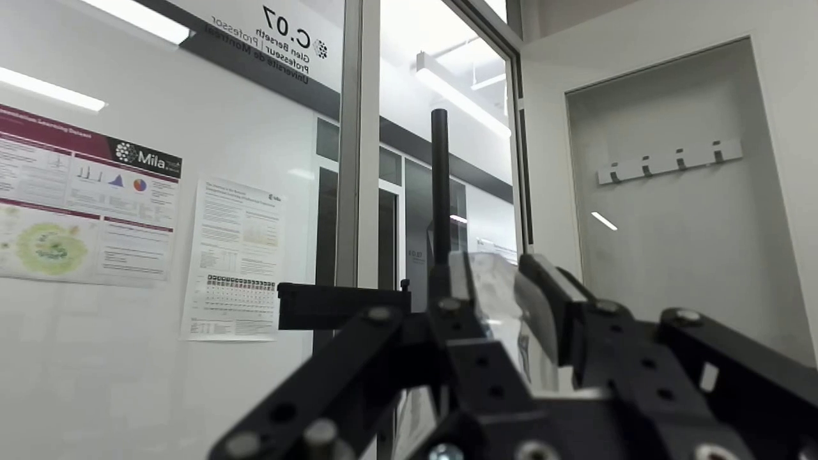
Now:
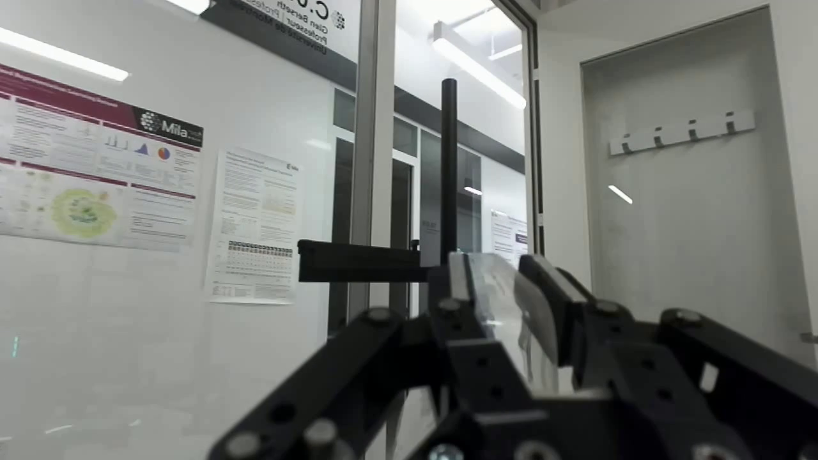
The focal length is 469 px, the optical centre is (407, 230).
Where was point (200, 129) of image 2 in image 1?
[179, 160]
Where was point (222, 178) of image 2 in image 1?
[201, 210]
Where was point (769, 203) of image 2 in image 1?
[760, 231]
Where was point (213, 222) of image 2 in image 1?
[192, 255]
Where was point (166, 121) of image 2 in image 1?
[142, 152]
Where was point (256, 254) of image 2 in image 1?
[236, 288]
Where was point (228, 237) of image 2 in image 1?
[207, 272]
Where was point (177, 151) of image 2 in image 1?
[153, 183]
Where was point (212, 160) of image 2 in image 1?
[191, 191]
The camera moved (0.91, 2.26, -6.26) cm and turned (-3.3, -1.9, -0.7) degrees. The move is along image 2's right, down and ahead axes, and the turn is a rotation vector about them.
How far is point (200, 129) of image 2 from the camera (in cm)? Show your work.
Match in image 1: (179, 160)
Lens distortion: small
With the camera's turn undone = (179, 160) rotated by (3.3, 1.9, 0.7) degrees = (197, 131)
Parallax in x = 197 - 200 = -3 px, too small to triangulate
Depth by eye: about 242.6 cm
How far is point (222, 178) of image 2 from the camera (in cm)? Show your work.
Match in image 1: (201, 210)
Lens distortion: small
With the camera's turn undone = (201, 210) rotated by (3.3, 1.9, 0.7) degrees = (219, 181)
Parallax in x = 219 - 222 = -3 px, too small to triangulate
Depth by eye: about 252.2 cm
